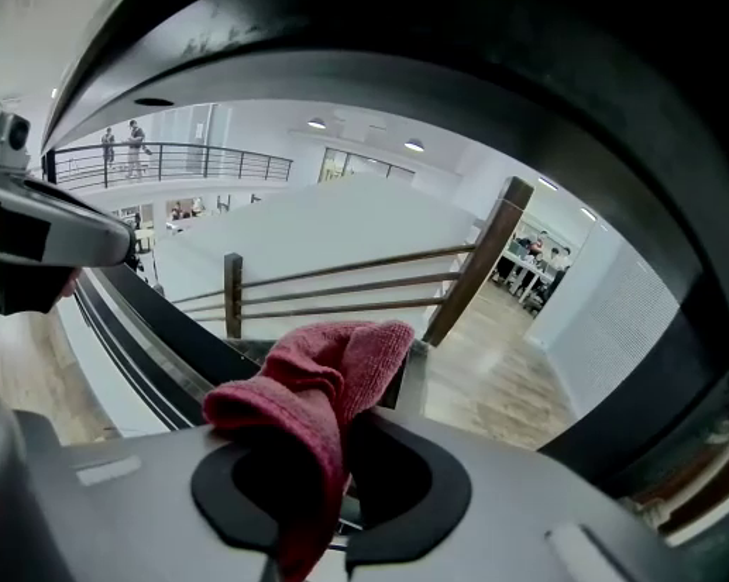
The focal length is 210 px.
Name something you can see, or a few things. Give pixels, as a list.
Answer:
- crumpled red terry cloth (312,372)

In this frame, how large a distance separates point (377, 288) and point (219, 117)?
21.042 ft

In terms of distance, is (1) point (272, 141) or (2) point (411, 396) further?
(1) point (272, 141)

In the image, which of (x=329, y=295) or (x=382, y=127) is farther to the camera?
(x=382, y=127)

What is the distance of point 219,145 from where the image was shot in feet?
13.881

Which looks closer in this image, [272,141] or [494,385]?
[494,385]

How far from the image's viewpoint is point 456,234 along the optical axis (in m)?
1.294

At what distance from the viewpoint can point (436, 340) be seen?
145.5 cm

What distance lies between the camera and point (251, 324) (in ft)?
7.017

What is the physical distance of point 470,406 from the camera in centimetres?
110.8

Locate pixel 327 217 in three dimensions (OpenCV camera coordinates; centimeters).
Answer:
(-26.3, -54.4, 151.5)

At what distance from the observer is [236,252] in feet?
6.126

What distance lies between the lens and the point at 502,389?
133.8 cm

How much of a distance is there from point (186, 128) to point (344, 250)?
721.0cm

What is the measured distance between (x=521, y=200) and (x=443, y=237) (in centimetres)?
50.3

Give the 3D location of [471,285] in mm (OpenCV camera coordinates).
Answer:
(661, -39, 1261)

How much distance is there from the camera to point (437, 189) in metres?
5.807

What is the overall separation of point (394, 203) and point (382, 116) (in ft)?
16.292
